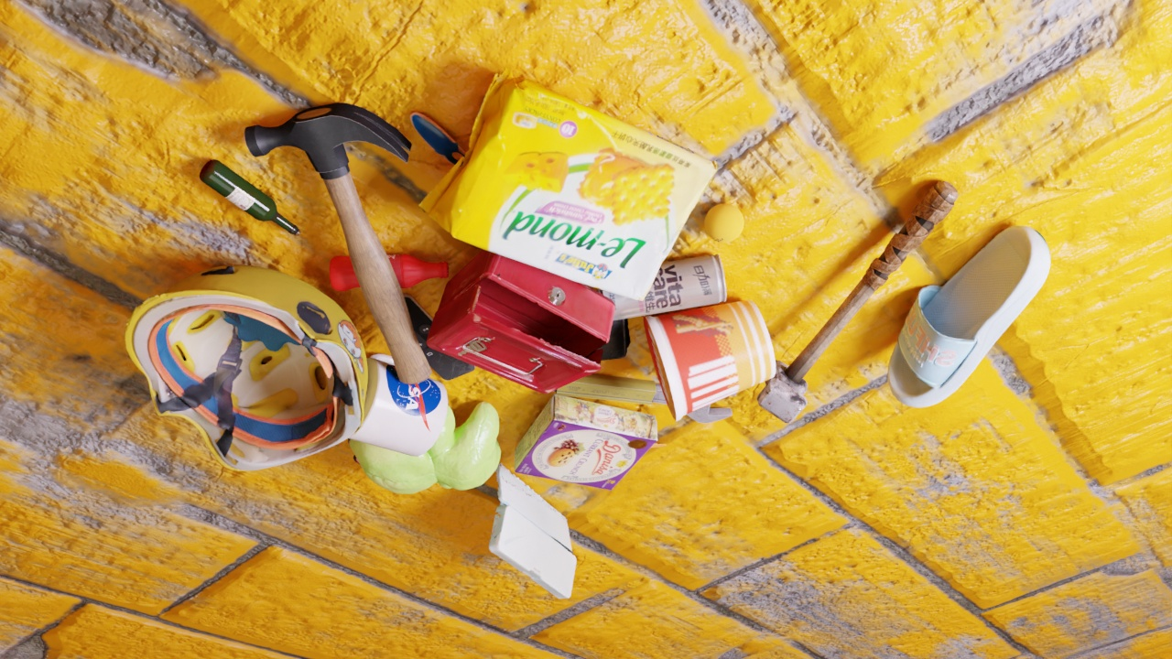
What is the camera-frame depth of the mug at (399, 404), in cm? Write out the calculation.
Opposite edges: (372, 355), (425, 452)
Real span parallel to the image plane ≈ 12.7 cm
Apparent span = √((425 − 372)² + (452 − 355)²) = 111 px
Focal length ≈ 840 px
Depth = focal length × real span / apparent span = 840 × 12.7 / 111 = 96.1 cm
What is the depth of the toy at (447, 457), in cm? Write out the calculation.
Opposite edges: (355, 460), (498, 415)
Real span parallel to the image plane ≈ 19.0 cm
Apparent span = √((498 − 355)² + (460 − 415)²) = 150 px
Depth = focal length × real span / apparent span = 840 × 19.0 / 150 = 106.4 cm
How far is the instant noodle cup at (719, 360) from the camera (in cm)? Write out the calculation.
Opposite edges: (656, 371), (771, 340)
Real span parallel to the image plane ≈ 13.6 cm
Apparent span = √((771 − 656)² + (371 − 340)²) = 119 px
Depth = focal length × real span / apparent span = 840 × 13.6 / 119 = 96.0 cm
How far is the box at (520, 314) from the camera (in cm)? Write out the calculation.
Opposite edges: (443, 292), (602, 354)
Real span parallel to the image plane ≈ 17.7 cm
Apparent span = √((602 − 443)² + (354 − 292)²) = 171 px
Depth = focal length × real span / apparent span = 840 × 17.7 / 171 = 86.9 cm
